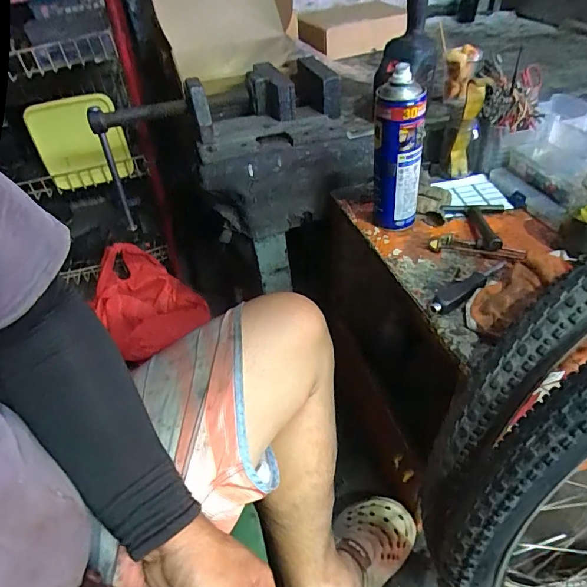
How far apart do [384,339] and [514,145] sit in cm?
43.6

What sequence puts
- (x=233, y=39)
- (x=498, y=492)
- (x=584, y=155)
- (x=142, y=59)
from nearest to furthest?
(x=498, y=492)
(x=584, y=155)
(x=233, y=39)
(x=142, y=59)

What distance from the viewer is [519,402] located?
42.5 centimetres

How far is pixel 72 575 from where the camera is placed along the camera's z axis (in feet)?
1.028

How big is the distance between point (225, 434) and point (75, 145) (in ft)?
2.797

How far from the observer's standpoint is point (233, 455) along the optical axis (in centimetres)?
47.4

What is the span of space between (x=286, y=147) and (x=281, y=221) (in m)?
0.130

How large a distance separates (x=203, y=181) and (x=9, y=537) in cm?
57.0

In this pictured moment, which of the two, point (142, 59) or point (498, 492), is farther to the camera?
point (142, 59)

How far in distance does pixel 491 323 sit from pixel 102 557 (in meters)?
0.464

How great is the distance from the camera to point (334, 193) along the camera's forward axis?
30.46 inches

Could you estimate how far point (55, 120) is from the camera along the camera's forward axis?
0.989 metres

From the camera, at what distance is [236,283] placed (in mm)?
1258

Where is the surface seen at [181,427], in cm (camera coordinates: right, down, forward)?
(-11.6, 13.9, 45.7)

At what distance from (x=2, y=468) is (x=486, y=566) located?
0.432 meters

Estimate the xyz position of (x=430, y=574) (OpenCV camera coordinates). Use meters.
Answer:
(0.232, 0.476, 0.747)

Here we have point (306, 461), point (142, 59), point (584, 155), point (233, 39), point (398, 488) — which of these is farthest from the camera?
point (142, 59)

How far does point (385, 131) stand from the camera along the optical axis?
0.583 m

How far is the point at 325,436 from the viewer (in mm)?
570

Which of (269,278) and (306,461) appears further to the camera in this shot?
(269,278)

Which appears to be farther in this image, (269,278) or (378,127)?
(269,278)

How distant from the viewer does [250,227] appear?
2.625 ft

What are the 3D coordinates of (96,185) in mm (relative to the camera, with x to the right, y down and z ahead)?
(-485, -266, 1083)
